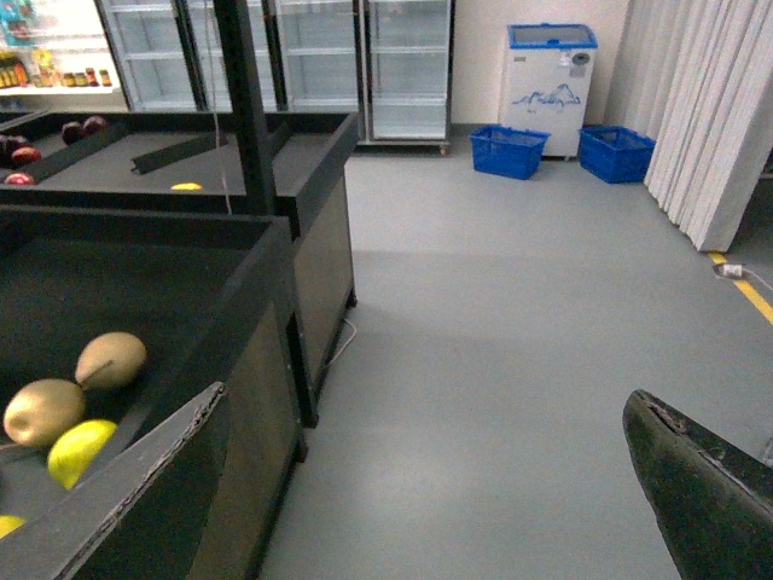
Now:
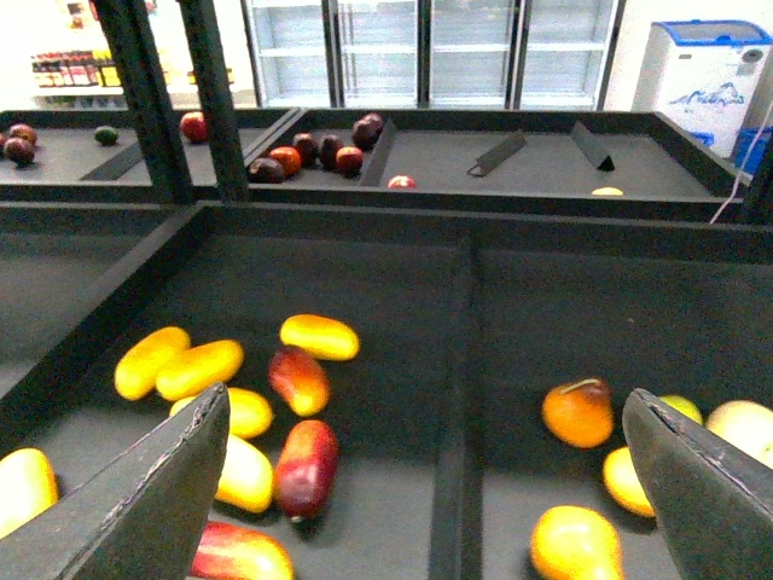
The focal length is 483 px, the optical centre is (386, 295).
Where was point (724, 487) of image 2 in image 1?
on the gripper
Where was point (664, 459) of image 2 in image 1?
on the gripper
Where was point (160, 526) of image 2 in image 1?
on the gripper
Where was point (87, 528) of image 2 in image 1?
on the gripper
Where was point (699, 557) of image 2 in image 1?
on the gripper
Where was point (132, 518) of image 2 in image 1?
on the gripper
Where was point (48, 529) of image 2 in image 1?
on the gripper
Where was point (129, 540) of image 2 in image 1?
on the gripper
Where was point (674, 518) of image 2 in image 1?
on the gripper
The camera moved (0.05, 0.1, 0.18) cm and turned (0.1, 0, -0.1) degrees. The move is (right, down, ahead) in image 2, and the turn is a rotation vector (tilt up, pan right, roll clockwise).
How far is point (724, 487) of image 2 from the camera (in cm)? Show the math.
Match in image 1: it moves with the camera, so can't triangulate
Estimated depth: about 7.4 cm
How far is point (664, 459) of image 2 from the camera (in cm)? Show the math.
Match in image 1: it moves with the camera, so can't triangulate
Estimated depth: about 8.7 cm
